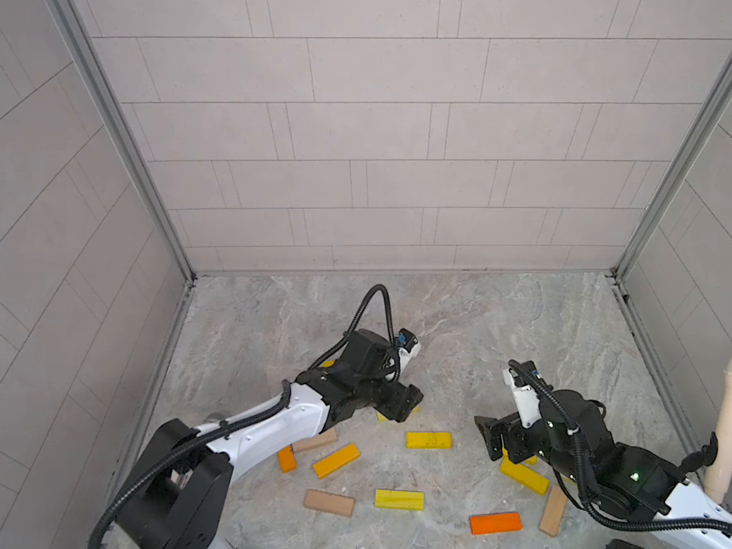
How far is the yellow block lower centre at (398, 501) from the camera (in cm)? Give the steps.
Endpoints: (373, 501), (424, 501)
Real span ≈ 9.6 cm
Span in pixels = 424 - 373 = 51 px
Focal length ≈ 460 px
Distance from the camera = focal length × real span / span in pixels = 460 × 9.6 / 51 = 86.6 cm
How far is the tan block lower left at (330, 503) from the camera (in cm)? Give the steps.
Endpoints: (305, 498), (356, 508)
Real span ≈ 9.8 cm
Span in pixels = √((356 - 305)² + (508 - 498)²) = 52 px
Distance from the camera = focal length × real span / span in pixels = 460 × 9.8 / 52 = 86.7 cm
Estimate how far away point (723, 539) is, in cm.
46.9
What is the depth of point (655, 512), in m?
0.497
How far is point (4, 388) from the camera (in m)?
0.672
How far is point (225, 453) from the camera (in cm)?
46.8
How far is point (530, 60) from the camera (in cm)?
86.1
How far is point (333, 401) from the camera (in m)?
0.619
